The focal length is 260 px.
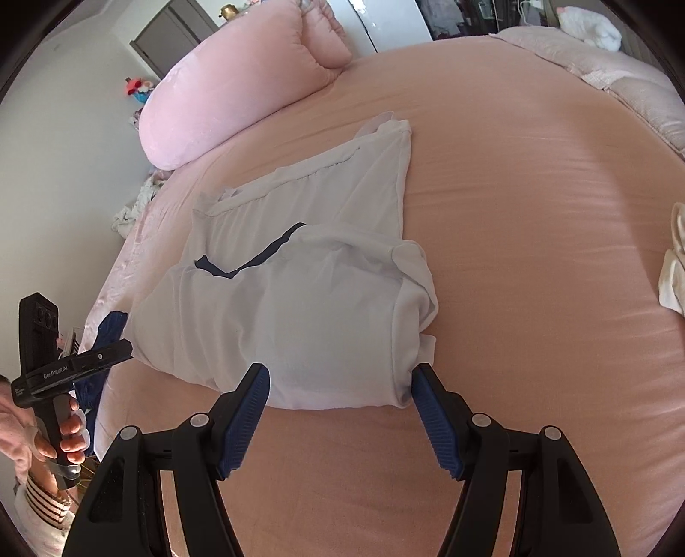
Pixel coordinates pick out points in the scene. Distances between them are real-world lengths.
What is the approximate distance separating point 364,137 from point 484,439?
351 millimetres

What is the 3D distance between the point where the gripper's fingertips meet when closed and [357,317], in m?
0.03

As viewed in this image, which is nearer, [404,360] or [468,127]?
[404,360]

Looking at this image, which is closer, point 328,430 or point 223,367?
point 328,430

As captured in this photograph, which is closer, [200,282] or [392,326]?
[392,326]

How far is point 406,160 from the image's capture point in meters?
0.24

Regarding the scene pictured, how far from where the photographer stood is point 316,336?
13.3 cm

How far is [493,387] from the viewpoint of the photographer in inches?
4.68

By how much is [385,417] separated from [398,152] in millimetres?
246

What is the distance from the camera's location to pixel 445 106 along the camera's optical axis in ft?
0.93

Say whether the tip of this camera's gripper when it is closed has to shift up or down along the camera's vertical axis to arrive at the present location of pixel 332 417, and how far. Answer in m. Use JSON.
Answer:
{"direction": "down", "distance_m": 0.036}

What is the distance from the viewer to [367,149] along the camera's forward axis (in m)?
0.27

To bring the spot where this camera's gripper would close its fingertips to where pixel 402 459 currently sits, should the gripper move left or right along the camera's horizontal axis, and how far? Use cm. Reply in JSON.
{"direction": "right", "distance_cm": 3.1}

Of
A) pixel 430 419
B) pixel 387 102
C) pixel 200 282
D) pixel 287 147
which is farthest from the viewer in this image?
pixel 287 147

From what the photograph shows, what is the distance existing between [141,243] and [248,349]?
28.97 inches

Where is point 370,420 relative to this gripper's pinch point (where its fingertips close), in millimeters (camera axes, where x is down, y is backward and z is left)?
(34, -10, -15)

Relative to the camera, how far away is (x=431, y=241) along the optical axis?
18.4 cm

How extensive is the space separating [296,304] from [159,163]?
3.600 feet

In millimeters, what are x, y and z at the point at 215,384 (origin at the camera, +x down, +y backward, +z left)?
(69, -188, 102)

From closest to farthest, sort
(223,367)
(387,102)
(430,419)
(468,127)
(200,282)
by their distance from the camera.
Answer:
1. (430,419)
2. (223,367)
3. (200,282)
4. (468,127)
5. (387,102)

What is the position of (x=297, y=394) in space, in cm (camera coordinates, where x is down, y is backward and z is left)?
(5.3, -13.8, 2.5)

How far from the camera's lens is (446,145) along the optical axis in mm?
235

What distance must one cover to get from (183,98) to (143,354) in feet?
2.76

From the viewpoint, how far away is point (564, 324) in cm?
11.3

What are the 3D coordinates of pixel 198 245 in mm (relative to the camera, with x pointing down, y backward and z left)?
(-77, -339, 209)

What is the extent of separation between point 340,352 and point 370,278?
0.04 meters

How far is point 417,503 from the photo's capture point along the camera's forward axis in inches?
4.07
